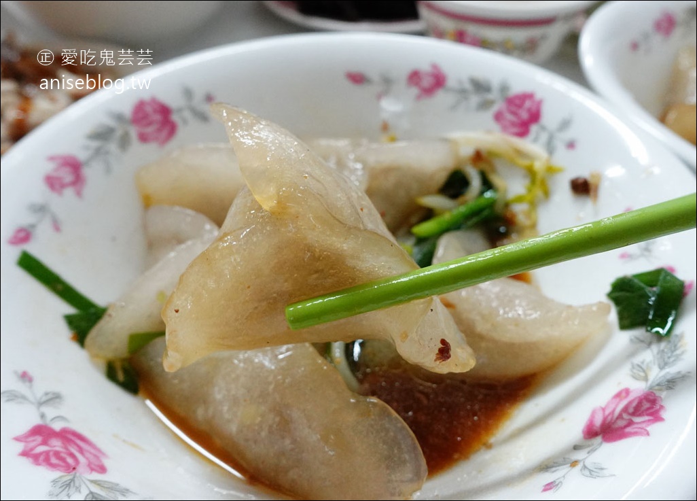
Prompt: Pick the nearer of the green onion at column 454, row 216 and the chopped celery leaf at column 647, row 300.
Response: chopped celery leaf

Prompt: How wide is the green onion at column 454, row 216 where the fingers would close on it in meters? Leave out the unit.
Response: 0.005

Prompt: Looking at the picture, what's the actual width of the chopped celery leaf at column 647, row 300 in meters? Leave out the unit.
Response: 0.016

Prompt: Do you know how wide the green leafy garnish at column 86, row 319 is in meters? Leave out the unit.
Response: 0.010

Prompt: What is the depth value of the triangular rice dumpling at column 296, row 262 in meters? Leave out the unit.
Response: 0.157

